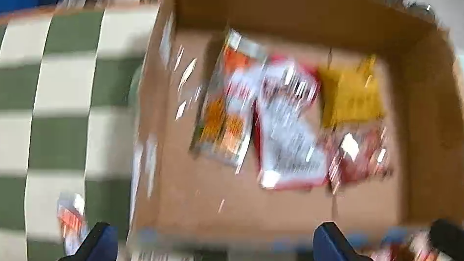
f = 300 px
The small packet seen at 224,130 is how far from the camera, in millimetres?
307 millimetres
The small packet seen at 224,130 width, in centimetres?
5.3 centimetres
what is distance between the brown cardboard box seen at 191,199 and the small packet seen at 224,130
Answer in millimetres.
79 millimetres
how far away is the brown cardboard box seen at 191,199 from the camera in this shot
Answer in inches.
12.2 inches
